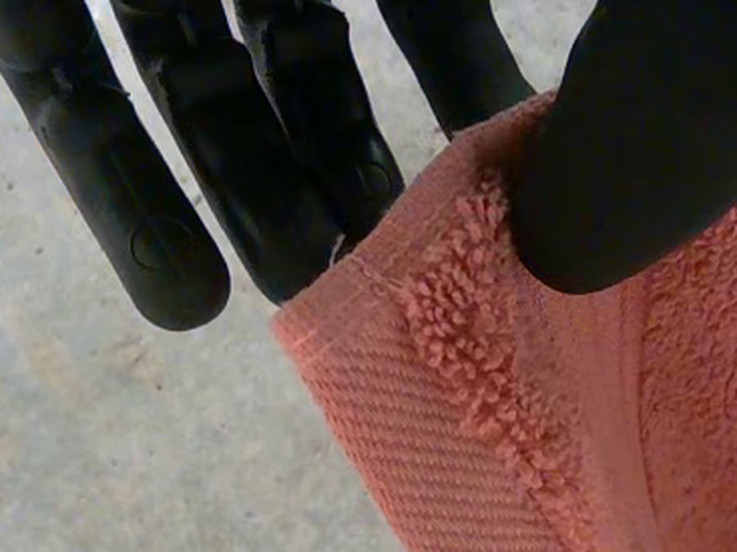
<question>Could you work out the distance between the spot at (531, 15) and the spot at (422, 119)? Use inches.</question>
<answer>Just about 6.1 inches.</answer>
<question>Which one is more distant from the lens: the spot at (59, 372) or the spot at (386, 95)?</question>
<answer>The more distant is the spot at (386, 95).</answer>
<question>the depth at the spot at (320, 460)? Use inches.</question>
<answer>Estimated at 24.4 inches.</answer>
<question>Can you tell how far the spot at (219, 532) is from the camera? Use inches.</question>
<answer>Looks like 23.5 inches.</answer>
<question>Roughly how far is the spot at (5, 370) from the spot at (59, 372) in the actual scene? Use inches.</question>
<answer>~1.6 inches</answer>
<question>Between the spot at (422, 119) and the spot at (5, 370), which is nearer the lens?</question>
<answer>Pretty sure it's the spot at (5, 370).</answer>
